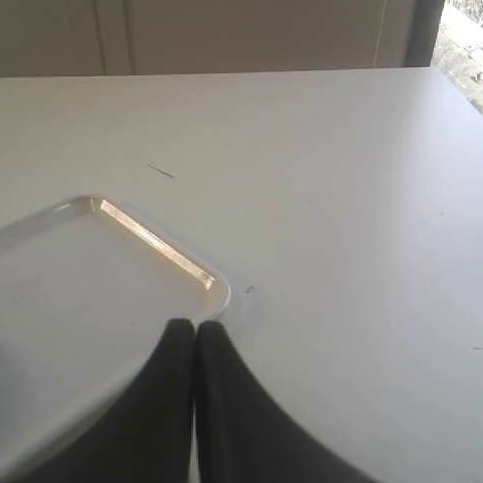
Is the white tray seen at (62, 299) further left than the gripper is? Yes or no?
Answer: yes
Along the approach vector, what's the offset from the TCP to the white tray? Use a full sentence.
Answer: Looking down the gripper's axis, the fingertips are behind the white tray by 0.208 m.
